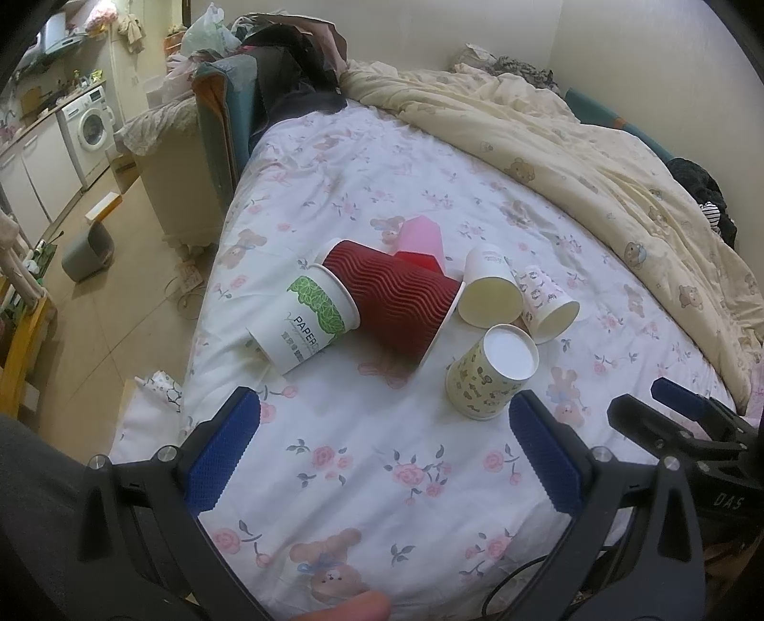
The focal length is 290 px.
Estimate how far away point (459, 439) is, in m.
0.235
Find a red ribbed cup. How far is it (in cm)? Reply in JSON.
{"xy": [404, 303], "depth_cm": 23.6}
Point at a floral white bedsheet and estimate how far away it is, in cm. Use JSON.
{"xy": [362, 484], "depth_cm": 19.7}
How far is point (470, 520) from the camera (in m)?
0.184
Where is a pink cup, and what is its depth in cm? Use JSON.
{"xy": [420, 242], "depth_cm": 30.4}
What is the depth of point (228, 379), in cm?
22.1
